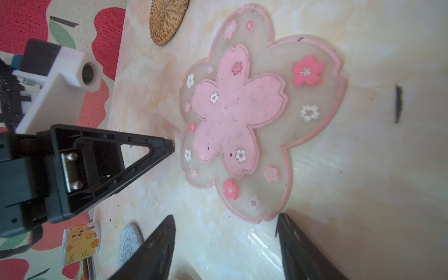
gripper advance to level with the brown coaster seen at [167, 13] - 7.9 inches
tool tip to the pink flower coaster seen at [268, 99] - 3.2 inches
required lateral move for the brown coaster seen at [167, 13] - left
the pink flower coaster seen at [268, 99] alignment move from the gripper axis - right by 1.2 inches and up by 2.4 inches
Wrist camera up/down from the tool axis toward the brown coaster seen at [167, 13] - up
